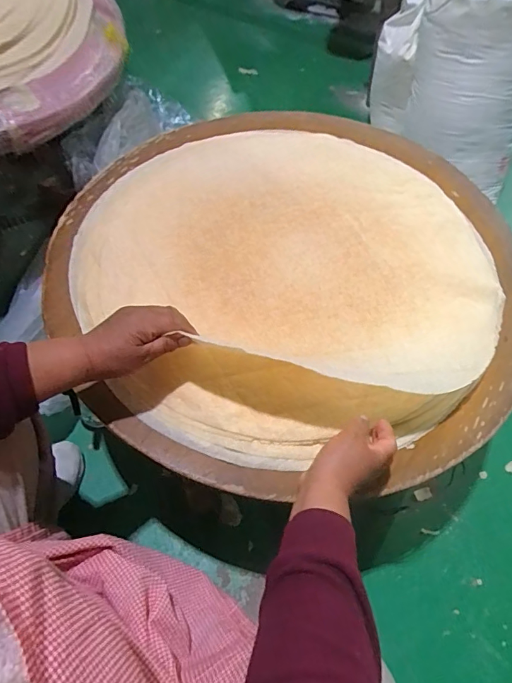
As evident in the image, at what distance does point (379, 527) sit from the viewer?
0.813 m

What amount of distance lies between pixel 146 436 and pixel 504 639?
0.715m

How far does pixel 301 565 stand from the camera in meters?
0.361

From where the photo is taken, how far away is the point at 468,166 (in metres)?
1.169

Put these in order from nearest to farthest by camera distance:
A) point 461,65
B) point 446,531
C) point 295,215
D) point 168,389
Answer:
point 168,389 < point 295,215 < point 446,531 < point 461,65

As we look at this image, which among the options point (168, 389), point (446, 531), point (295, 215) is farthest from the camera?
point (446, 531)

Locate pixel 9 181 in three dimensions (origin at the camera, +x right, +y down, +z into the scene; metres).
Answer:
(-0.676, -0.437, 1.242)

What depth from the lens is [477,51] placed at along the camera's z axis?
1.020m

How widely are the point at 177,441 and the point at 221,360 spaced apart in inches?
4.66

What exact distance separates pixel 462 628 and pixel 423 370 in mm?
515

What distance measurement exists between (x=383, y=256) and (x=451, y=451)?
0.315 m

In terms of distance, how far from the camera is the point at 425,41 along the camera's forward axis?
1102 millimetres

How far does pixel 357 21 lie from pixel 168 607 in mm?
2051

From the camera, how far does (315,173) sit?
2.635ft

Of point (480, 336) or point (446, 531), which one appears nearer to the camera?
point (480, 336)

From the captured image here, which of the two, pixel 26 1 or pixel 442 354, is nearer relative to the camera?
pixel 442 354

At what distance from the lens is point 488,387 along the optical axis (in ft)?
2.018

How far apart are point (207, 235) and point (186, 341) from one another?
0.843 feet

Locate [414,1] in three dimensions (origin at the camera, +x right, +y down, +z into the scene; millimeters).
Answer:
(409, -874, 1162)

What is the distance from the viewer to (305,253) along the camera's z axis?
27.74 inches

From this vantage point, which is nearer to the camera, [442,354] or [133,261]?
[442,354]

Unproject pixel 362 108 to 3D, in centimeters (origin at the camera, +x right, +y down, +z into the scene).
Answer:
(35.4, -77.0, 148.3)

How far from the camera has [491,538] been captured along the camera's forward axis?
0.824 m
